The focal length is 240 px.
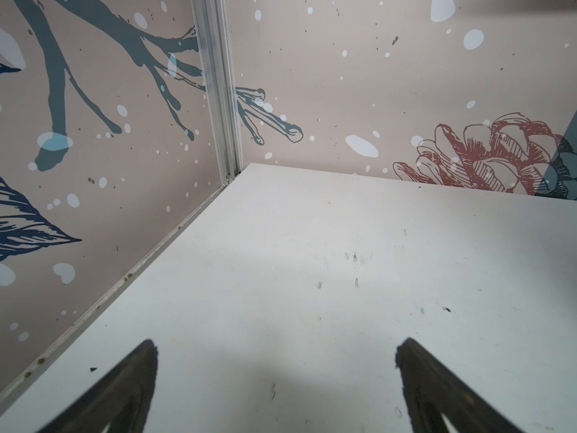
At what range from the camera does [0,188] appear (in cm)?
20.3

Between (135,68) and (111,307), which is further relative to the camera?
(135,68)

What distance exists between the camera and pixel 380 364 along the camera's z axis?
20.3 cm

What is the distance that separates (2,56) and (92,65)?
0.078 m

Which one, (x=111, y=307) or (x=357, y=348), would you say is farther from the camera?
(x=111, y=307)

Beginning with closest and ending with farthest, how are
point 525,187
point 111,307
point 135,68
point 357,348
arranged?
point 357,348, point 111,307, point 135,68, point 525,187

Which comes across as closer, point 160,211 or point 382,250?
point 382,250

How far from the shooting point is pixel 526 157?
401 mm

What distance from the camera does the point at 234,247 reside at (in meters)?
0.314

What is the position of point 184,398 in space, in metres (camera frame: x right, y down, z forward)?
(-0.079, 0.128, 0.182)

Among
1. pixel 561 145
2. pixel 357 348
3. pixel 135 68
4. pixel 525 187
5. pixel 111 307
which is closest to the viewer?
pixel 357 348

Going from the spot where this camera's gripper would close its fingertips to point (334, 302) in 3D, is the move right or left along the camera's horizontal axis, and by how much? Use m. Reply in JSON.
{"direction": "right", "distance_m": 0.051}

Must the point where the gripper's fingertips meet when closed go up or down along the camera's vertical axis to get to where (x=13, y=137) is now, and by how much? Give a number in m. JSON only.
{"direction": "up", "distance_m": 0.115}

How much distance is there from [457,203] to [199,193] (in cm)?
45.0

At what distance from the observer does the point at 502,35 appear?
0.341 meters

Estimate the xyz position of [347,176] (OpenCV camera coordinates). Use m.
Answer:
(0.109, -0.070, 0.465)

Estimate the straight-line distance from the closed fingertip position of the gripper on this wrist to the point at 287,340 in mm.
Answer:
134

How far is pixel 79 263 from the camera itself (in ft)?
0.906

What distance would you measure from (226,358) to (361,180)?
0.356 m

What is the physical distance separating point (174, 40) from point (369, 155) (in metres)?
0.372

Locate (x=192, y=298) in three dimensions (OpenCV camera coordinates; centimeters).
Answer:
(-10.1, 8.0, 25.2)

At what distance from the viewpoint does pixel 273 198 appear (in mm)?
409

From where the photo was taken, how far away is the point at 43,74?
0.218 m

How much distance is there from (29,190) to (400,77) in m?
0.498

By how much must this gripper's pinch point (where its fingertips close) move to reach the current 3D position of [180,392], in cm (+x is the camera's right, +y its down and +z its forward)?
(-7.8, 7.7, 9.0)

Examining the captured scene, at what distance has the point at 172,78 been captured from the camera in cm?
36.6

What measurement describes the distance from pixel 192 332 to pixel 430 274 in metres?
0.254
